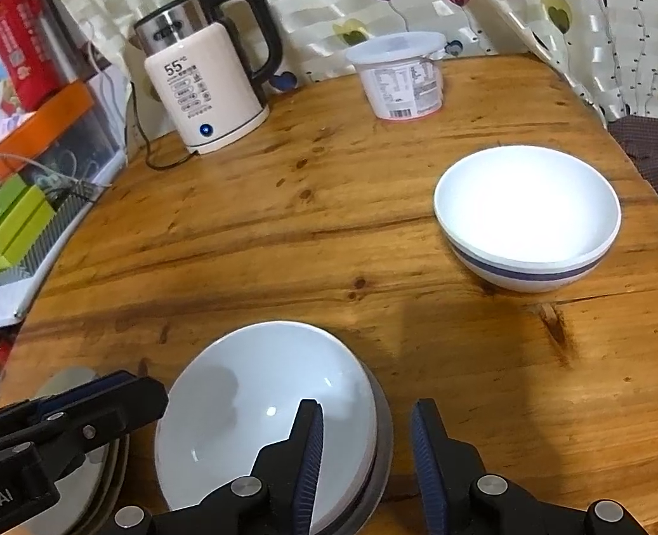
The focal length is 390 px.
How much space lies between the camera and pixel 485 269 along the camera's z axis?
19.1 centimetres

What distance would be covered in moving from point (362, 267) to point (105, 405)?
0.676 ft

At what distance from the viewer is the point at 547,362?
0.191 metres

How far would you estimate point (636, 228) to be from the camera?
22.8 cm

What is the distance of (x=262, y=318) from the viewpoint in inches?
11.30

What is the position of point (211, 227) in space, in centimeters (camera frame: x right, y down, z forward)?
(-12.5, -4.4, 40.0)

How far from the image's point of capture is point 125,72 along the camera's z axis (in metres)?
0.576

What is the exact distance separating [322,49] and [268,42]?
0.437 ft

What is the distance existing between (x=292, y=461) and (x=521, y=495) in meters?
0.054

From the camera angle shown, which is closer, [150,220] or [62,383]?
[62,383]

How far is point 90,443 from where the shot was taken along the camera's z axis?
111 millimetres

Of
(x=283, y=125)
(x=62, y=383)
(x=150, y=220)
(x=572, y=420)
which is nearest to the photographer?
(x=572, y=420)

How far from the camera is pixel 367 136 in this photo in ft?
1.415

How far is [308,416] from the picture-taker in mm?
104

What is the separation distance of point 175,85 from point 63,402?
1.556 feet

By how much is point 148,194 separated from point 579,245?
21.42 inches

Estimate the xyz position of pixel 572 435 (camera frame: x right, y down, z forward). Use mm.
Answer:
(126, 85, 159)

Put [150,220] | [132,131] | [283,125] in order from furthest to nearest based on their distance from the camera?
[132,131]
[283,125]
[150,220]

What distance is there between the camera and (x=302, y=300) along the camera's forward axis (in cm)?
28.5

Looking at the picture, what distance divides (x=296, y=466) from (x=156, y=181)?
22.53 inches

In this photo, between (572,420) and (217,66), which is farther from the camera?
(217,66)

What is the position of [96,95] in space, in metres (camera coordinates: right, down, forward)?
(-0.542, -0.409, 0.723)
